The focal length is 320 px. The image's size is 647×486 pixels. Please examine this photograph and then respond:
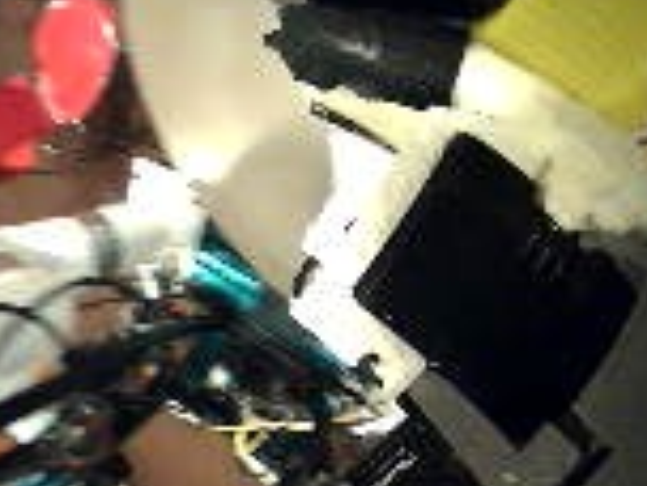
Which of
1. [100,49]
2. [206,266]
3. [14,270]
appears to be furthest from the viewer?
[100,49]

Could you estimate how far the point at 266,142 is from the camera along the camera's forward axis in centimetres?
32.1

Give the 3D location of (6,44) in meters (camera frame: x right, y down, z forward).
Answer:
(-1.921, -1.527, 1.354)

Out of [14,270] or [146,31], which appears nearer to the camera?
[14,270]

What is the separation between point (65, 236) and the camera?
27.3 centimetres

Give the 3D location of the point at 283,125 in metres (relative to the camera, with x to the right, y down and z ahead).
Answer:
(-0.034, -0.113, 0.313)

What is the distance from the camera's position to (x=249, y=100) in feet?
1.04

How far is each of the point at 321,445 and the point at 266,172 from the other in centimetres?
26.8

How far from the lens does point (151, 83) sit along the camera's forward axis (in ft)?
1.11

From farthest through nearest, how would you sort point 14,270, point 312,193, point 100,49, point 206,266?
point 100,49, point 206,266, point 312,193, point 14,270

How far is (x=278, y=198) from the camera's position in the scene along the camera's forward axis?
330 mm

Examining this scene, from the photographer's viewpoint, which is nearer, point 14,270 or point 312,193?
point 14,270

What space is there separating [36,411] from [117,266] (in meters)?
0.22

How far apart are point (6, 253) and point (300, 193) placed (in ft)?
0.94

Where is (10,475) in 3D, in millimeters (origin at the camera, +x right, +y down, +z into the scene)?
(-229, 174, 127)

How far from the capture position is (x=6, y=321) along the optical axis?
6.06 inches

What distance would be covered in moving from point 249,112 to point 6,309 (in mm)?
279

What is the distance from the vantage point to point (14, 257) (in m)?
0.21

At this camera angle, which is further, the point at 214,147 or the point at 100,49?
the point at 100,49

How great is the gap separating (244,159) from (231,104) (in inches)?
2.33

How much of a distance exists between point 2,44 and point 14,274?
2.64 m

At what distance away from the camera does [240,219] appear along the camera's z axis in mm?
347

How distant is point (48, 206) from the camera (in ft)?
5.02
